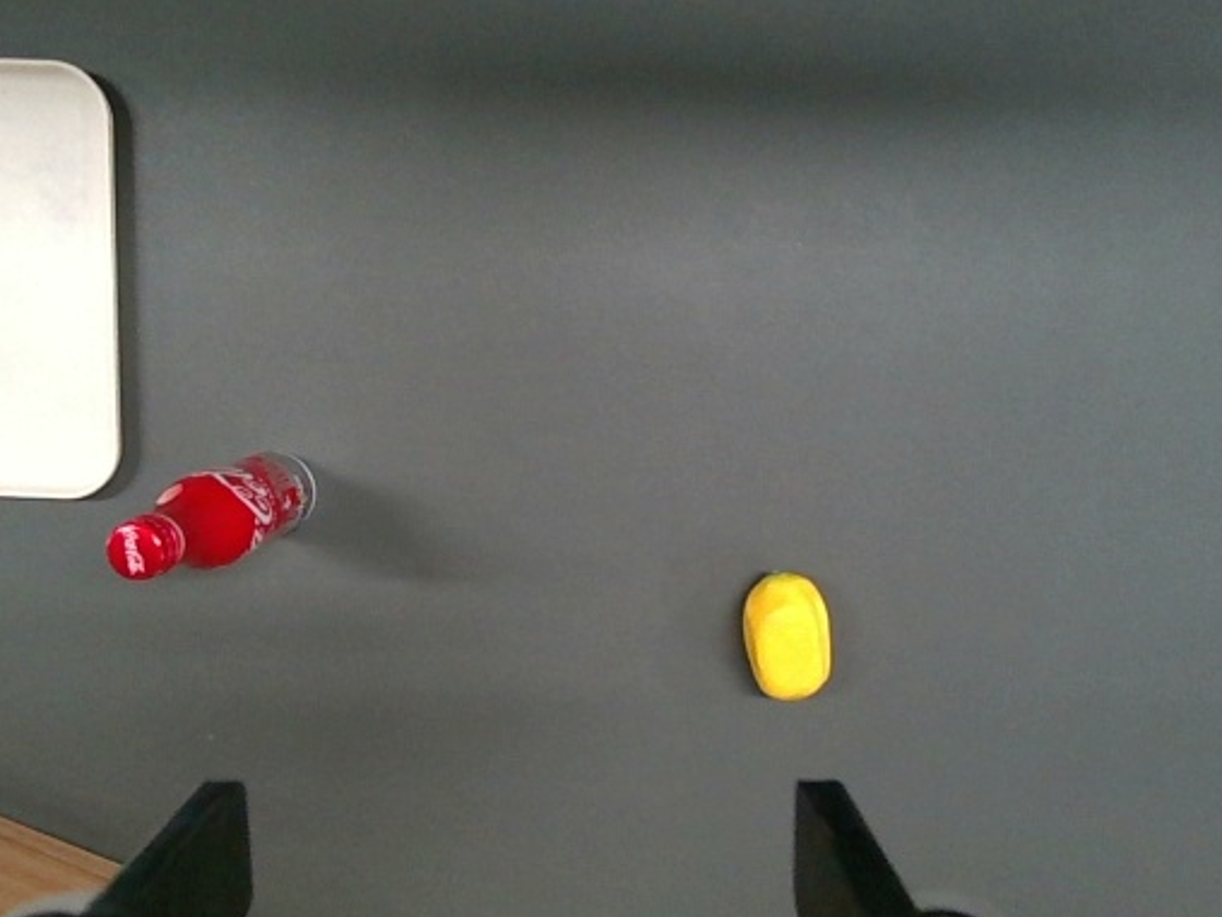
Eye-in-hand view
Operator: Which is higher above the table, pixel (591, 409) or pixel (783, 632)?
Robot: Pixel (783, 632)
